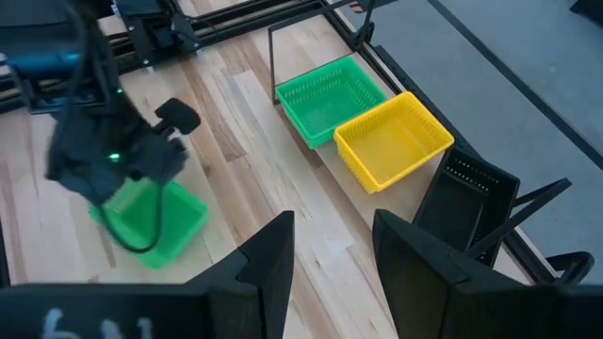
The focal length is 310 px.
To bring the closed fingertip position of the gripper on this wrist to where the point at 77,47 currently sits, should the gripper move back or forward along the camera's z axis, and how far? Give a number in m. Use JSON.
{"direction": "forward", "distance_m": 0.161}

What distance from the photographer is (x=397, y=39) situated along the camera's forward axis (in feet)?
6.43

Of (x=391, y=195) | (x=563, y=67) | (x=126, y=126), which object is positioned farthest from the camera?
(x=563, y=67)

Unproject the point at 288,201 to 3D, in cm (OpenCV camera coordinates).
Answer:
(-3.2, 5.3, 53.2)

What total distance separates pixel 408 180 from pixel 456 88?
154.0cm

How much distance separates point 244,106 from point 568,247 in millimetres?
1663

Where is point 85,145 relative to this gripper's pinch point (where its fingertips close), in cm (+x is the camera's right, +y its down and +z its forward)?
(-22.2, -4.3, 17.7)

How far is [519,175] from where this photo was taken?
5.169 feet

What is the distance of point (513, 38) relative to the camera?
2.03 metres

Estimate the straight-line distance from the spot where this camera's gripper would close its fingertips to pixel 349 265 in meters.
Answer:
0.41

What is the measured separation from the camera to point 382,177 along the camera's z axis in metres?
0.50

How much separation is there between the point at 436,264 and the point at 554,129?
7.127ft

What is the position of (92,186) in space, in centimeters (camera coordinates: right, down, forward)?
(-22.5, 1.6, 31.6)

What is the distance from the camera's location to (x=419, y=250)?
73 millimetres

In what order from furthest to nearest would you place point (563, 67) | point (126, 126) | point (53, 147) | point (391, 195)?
point (563, 67), point (391, 195), point (126, 126), point (53, 147)

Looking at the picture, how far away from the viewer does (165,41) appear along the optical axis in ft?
2.05

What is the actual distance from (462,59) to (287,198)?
187.5cm

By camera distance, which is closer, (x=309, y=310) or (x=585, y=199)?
(x=309, y=310)

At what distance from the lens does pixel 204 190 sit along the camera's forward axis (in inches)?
20.97

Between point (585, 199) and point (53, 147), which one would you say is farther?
point (585, 199)

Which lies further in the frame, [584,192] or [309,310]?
[584,192]

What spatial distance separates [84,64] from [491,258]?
521mm

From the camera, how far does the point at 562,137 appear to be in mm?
1693

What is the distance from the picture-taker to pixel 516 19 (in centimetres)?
211.4

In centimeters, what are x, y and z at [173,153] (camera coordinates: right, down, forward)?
(-17.0, -2.4, 38.7)

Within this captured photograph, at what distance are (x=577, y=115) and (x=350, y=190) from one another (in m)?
2.00

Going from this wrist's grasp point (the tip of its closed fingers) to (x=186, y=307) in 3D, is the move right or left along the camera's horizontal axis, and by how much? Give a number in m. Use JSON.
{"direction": "left", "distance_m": 0.024}
